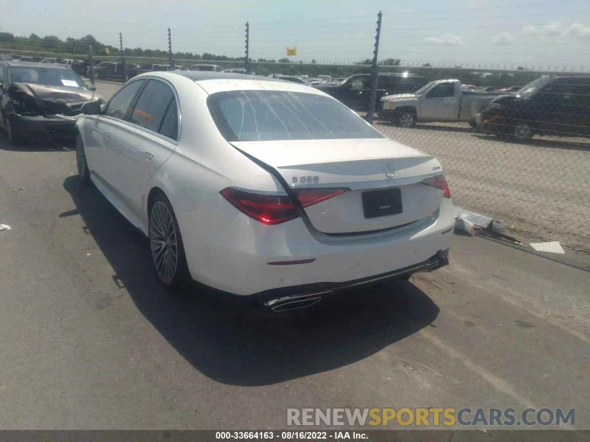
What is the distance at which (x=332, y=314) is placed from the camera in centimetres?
366

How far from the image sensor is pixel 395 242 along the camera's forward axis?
3.21 m

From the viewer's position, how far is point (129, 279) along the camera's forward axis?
13.4 feet

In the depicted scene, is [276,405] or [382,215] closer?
[276,405]

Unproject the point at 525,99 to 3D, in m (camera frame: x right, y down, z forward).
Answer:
(5.82, -3.07, 12.35)

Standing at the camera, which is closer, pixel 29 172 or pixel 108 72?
pixel 29 172

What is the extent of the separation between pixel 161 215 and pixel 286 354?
1.47 meters

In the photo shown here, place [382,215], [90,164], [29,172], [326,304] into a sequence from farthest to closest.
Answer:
1. [29,172]
2. [90,164]
3. [326,304]
4. [382,215]

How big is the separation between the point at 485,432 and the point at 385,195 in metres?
1.47

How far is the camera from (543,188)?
800 cm

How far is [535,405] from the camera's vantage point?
279 centimetres

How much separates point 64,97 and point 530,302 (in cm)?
903

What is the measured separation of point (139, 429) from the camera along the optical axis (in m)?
2.46

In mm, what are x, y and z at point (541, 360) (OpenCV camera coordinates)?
(1622, 922, 3217)

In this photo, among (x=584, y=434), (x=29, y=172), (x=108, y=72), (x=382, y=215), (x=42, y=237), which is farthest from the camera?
(x=108, y=72)

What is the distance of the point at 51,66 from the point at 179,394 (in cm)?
1004

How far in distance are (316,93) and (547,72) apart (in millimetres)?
3185

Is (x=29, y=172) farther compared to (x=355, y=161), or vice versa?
(x=29, y=172)

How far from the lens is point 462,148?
13.0m

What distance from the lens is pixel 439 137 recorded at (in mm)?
14664

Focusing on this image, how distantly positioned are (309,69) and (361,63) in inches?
59.4

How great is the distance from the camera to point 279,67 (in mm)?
10234

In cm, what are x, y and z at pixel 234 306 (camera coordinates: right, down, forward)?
(-46, 65, 367)
